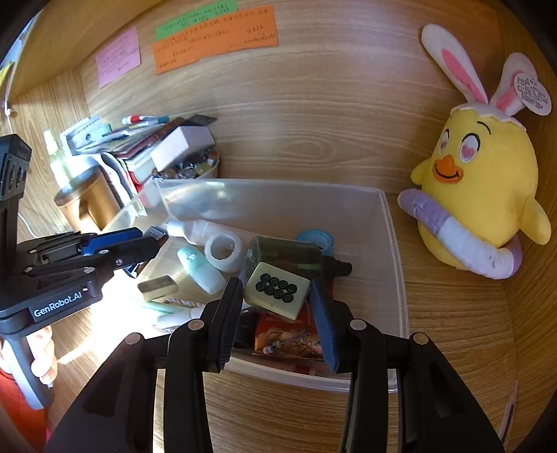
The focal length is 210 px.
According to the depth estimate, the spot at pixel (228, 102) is twenty-seven centimetres from the camera.
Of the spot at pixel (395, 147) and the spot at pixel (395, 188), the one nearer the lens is the spot at pixel (395, 147).
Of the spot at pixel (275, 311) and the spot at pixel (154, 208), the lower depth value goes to the spot at pixel (275, 311).
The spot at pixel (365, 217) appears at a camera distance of nineteen centimetres.
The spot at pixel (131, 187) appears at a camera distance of twenty-eight centimetres.
